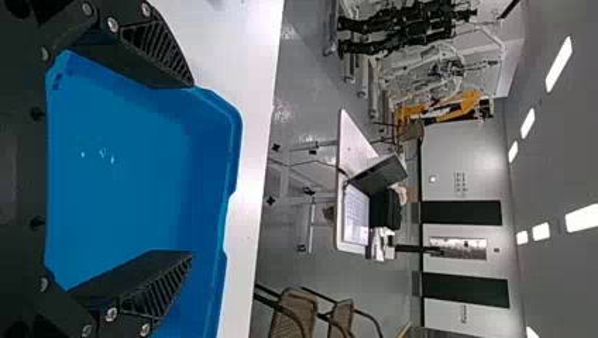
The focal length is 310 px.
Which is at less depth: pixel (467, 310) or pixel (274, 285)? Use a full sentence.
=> Between pixel (274, 285) and pixel (467, 310), the nearer to the camera turns out to be pixel (274, 285).
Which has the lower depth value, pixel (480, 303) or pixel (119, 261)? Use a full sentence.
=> Depth-wise, of pixel (480, 303) and pixel (119, 261), the nearer is pixel (119, 261).
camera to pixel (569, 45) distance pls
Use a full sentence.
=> Along the camera's viewing axis, pixel (569, 45) is 14.2 feet out.
